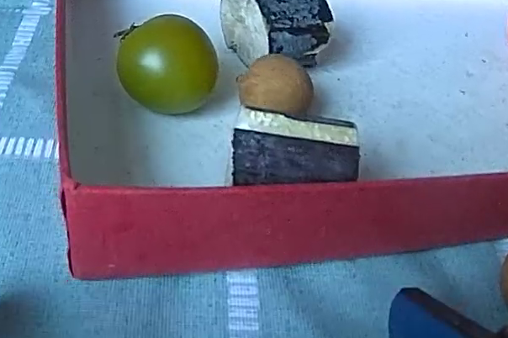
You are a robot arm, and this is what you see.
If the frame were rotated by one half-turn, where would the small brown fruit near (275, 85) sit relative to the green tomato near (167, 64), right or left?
left

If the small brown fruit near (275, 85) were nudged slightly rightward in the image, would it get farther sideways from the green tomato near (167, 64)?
yes

